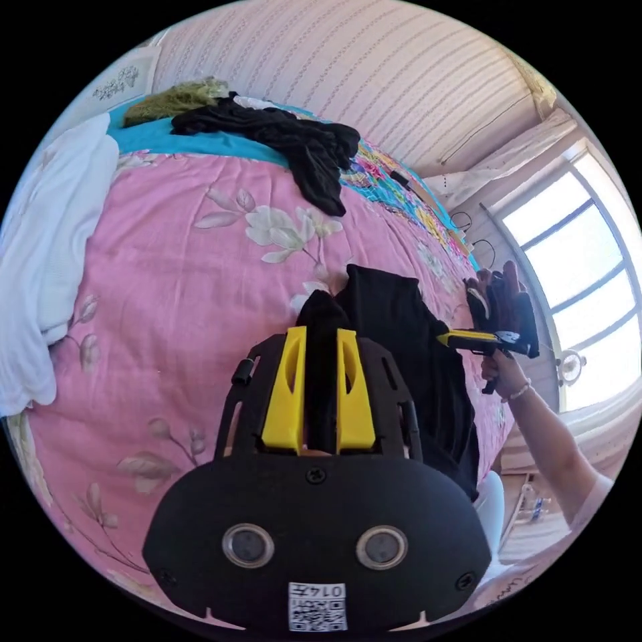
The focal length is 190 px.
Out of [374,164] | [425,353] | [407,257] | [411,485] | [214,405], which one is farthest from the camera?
[374,164]

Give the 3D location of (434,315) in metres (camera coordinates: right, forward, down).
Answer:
(0.259, 0.393, -0.029)

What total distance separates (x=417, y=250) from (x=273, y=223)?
15.88 inches

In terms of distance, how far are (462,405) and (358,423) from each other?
39.1 centimetres

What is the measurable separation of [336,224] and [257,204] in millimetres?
143

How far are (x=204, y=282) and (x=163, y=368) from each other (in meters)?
0.093

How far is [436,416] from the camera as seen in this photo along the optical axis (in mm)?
262

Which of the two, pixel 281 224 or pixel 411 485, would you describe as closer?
pixel 411 485

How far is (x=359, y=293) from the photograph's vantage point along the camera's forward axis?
0.898 ft

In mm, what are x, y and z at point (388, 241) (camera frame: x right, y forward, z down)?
(149, 386, -195)

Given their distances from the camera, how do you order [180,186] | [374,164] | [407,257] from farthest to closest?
[374,164]
[407,257]
[180,186]

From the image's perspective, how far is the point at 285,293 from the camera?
0.217m

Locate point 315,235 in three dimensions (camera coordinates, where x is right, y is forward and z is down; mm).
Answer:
(-13, 274, -144)

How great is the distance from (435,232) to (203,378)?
965 mm

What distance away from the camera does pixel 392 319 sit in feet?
0.986

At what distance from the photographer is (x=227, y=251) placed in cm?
19.1

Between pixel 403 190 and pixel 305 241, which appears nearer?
pixel 305 241

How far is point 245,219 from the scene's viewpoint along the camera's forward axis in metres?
0.218

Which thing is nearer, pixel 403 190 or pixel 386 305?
pixel 386 305

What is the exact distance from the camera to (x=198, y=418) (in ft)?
0.414

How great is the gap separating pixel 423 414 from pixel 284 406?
281 mm

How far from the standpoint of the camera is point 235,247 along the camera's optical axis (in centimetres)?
19.9

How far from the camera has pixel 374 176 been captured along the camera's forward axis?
0.594m
